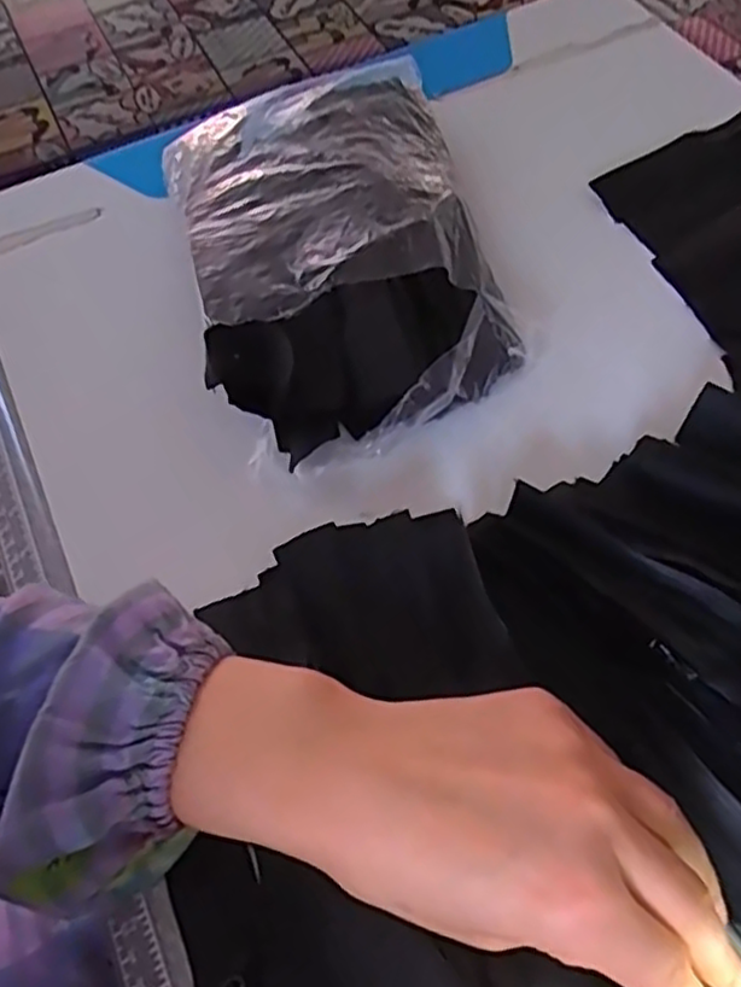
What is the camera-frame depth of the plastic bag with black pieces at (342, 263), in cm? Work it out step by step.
Edges: (264, 93), (392, 430)
Physical span across the line of sight ≈ 19.9 cm
Span in the image = sqrt((392 - 264)^2 + (430 - 93)^2) = 360 px
Focal length ≈ 790 px
Distance from the camera = focal length * physical span / span in the image = 790 * 19.9 / 360 = 43.7 cm
